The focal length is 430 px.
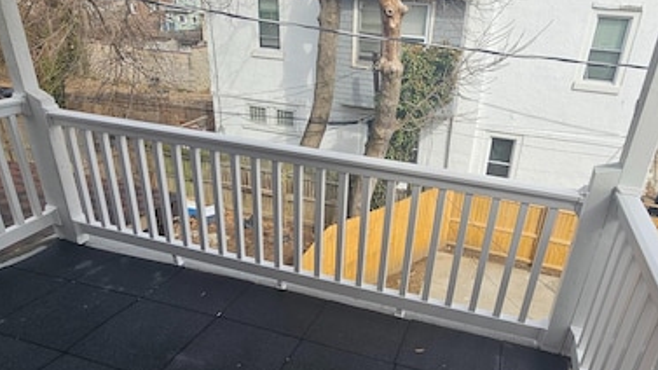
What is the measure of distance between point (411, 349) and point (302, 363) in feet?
1.62

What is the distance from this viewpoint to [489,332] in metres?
1.98

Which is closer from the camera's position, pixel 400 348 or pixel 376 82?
pixel 400 348

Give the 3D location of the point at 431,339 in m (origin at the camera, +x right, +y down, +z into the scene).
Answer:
(0.50, 0.74, 1.98)

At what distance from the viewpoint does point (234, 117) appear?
31.3 ft

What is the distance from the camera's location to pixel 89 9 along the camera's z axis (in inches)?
259

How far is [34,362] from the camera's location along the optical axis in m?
1.93

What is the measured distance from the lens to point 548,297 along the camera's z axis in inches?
214

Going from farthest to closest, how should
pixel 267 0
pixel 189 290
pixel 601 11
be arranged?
1. pixel 267 0
2. pixel 601 11
3. pixel 189 290

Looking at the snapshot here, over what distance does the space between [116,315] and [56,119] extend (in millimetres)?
1141

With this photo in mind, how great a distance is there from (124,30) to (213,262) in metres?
5.58

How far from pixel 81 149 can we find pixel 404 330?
208 cm

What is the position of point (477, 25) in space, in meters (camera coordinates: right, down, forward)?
(2.45, -2.57, 6.90)

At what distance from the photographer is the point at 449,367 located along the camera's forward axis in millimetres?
1821

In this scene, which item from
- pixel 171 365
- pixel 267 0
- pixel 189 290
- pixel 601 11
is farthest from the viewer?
pixel 267 0

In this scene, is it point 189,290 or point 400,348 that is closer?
point 400,348

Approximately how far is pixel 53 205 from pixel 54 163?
281 mm

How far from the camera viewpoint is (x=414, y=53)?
24.1 ft

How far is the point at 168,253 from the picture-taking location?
2.60m

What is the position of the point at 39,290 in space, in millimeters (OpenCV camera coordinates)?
(-1449, 549, 2378)

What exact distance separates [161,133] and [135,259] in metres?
0.84

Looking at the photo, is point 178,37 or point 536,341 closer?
point 536,341

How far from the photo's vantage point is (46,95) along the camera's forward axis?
2635 mm
